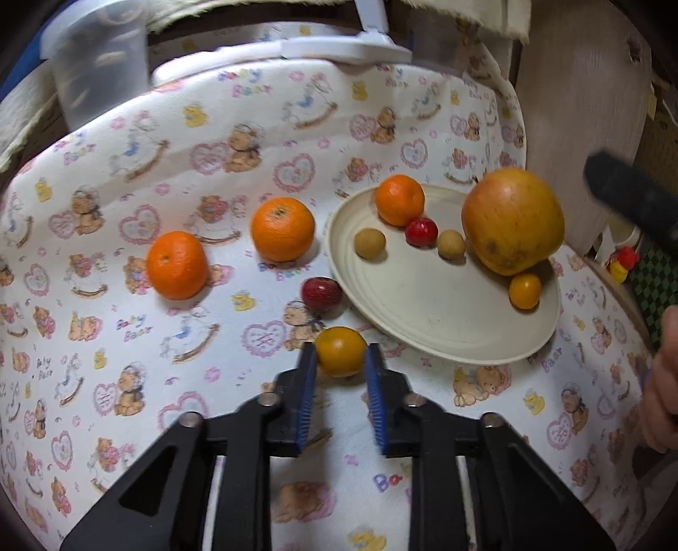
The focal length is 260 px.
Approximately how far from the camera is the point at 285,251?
7.17 inches

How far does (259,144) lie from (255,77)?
5.3 cm

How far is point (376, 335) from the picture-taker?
6.31 inches

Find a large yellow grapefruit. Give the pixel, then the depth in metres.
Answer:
[513,221], 0.140 metres

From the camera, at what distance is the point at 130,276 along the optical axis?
0.548 feet

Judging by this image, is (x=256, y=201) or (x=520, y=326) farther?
(x=256, y=201)

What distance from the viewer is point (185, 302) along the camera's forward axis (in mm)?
171

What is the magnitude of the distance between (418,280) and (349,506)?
0.154 meters

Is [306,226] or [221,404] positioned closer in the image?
[221,404]

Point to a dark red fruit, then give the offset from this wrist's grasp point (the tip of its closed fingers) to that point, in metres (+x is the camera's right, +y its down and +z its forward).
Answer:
[321, 293], offset (-0.009, -0.028, 0.026)

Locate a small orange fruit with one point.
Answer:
(524, 290)

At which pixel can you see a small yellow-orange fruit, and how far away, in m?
(340, 351), 0.111 m

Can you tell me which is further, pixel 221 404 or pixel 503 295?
pixel 503 295

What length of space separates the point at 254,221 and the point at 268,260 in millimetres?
36

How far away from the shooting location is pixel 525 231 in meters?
0.137

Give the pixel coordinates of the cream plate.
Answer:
(424,331)

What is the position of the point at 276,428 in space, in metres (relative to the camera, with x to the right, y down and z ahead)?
(-0.019, 0.044, 0.069)

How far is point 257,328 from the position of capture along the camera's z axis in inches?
6.34

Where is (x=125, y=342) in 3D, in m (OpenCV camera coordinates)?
(-0.158, 0.045, 0.144)

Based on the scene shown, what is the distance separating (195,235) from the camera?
0.185m

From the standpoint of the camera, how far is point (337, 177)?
22.0 cm

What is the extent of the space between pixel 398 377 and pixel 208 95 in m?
0.198

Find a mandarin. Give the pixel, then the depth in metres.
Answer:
(399, 200), 0.203 metres
